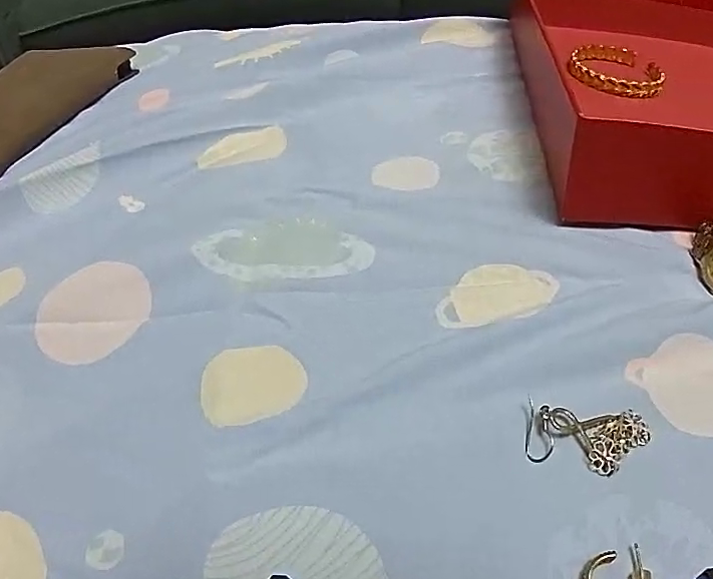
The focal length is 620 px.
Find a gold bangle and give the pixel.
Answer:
(617,71)

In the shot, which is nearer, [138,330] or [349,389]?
[349,389]

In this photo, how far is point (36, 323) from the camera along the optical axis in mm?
233

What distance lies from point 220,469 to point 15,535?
74mm

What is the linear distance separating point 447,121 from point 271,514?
21.5 centimetres

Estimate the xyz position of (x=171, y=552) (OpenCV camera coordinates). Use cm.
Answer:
(-5.4, 6.9, 15.6)

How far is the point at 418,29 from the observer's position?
15.54 inches

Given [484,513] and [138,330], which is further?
[138,330]

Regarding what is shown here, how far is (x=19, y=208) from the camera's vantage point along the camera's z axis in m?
0.296

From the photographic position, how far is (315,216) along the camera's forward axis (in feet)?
0.840

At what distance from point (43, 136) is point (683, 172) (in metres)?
0.363

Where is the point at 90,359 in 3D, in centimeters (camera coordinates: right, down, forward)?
(-9.8, 2.0, 21.3)

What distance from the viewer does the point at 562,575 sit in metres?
0.138

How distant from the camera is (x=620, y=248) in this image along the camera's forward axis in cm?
22.6

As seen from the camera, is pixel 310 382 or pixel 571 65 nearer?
pixel 310 382

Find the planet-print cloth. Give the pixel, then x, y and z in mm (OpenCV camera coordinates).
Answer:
(196, 355), at (-55, 20, 208)

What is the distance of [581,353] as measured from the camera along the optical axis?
190mm

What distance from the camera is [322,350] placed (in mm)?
203

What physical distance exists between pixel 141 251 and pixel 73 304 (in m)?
0.036
